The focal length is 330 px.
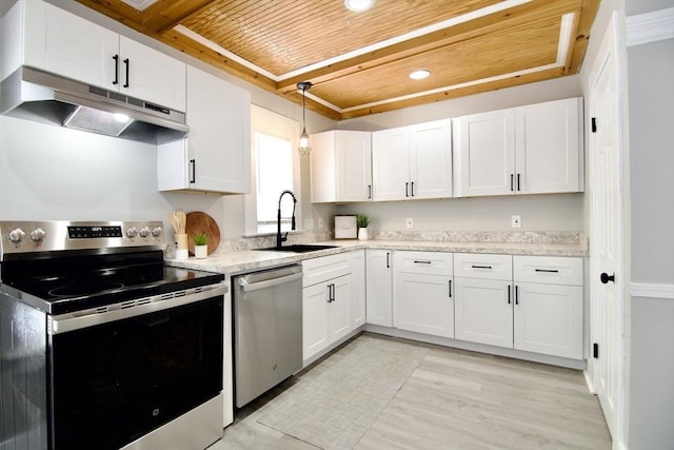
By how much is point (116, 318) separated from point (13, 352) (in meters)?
0.55

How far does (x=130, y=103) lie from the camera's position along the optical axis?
1.78m

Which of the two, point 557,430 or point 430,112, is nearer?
point 557,430

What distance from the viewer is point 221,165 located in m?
2.35

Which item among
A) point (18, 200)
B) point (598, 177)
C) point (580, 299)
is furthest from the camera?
point (580, 299)

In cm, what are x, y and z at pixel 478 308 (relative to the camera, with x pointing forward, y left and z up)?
(288, -123, -72)

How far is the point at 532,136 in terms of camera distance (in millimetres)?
2895

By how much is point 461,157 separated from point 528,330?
163cm

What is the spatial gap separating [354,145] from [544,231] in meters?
2.08

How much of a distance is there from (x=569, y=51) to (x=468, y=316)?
2.31 metres

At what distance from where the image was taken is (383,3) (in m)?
2.07

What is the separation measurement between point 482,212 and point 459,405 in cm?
192

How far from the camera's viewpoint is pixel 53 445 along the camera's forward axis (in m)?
1.22

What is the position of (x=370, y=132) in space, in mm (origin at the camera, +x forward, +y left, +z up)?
(3850, -385, 1077)

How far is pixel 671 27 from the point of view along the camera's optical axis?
53.5 inches

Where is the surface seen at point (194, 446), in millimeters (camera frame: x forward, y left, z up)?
(1703, 733, -1137)

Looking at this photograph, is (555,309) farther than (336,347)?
No

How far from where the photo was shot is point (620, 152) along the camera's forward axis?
149cm

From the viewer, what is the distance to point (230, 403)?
1.95m

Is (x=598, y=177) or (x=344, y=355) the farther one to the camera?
(x=344, y=355)

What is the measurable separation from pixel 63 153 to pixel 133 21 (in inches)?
38.0

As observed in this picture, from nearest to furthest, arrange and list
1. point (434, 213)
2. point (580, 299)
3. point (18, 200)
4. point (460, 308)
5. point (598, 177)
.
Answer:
point (18, 200), point (598, 177), point (580, 299), point (460, 308), point (434, 213)

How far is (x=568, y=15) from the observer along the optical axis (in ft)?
7.20
